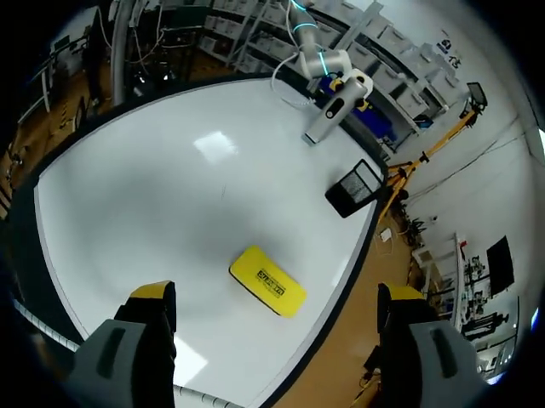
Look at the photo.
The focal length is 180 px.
Input: depth of the point at (280, 345)
Use a full sentence.
Output: The point at (280, 345) appears at a camera distance of 207 millimetres.
Input: Which is the more distant of the point at (233, 138) and the point at (291, 260)? Use a full sentence.
Output: In this photo, of the point at (233, 138) and the point at (291, 260), the more distant one is the point at (233, 138).
Input: how far is it the point at (183, 99) to the point at (266, 205)
Use a full sentence.
Output: distance from the point at (183, 99) to the point at (266, 205) is roughly 342 millimetres
Input: Which is the more distant of the point at (204, 229) and the point at (363, 100)? Use a full sentence.
Output: Checking the point at (204, 229) against the point at (363, 100), the farther from the camera turns out to be the point at (363, 100).
Input: distance from camera to the point at (183, 99)? Use a full sentence.
Output: The camera is separated from the point at (183, 99) by 342 millimetres.
Input: camera to the point at (266, 205) distance pls
Use a full sentence.
Output: In camera coordinates, the point at (266, 205) has a depth of 308 millimetres.
